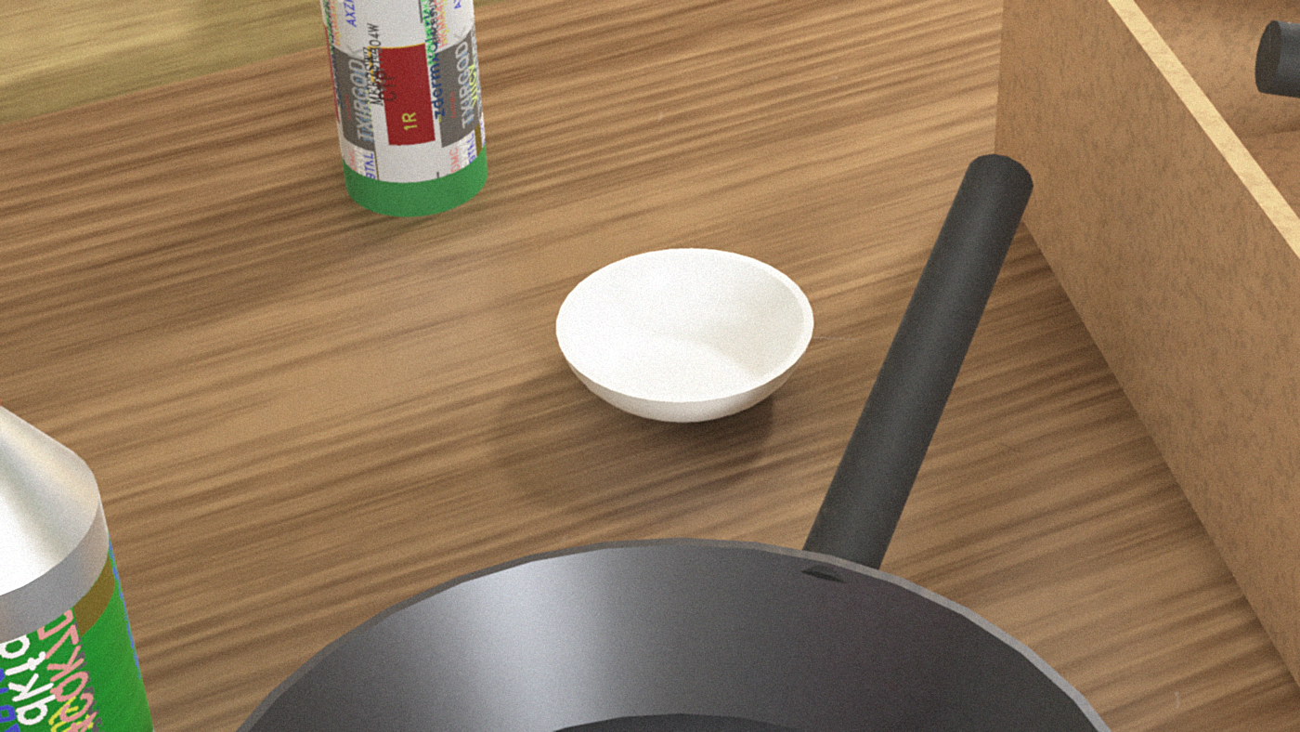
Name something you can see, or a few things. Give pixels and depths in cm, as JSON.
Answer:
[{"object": "bowl", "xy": [684, 333], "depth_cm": 79.9}]

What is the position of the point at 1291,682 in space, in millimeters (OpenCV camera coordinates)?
(179, 88, 667)

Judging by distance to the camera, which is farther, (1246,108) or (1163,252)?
(1246,108)

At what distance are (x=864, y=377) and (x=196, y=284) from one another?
0.24 m

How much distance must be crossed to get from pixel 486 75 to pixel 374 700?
37.5 cm

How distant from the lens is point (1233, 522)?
695 millimetres

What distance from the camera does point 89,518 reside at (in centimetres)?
58.0

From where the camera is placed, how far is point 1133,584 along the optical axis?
70.0 centimetres

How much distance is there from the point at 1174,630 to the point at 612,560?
16.5cm

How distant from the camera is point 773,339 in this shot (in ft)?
2.58

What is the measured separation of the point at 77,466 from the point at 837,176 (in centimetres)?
37.1

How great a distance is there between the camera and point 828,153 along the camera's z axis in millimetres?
892

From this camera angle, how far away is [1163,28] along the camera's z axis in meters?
0.85

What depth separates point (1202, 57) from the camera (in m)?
0.86

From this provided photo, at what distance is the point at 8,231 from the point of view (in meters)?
0.87

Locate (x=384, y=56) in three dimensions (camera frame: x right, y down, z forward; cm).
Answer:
(-9.2, -10.8, 82.7)

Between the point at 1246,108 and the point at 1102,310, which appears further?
the point at 1246,108

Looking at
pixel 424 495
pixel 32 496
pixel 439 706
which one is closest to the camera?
pixel 32 496
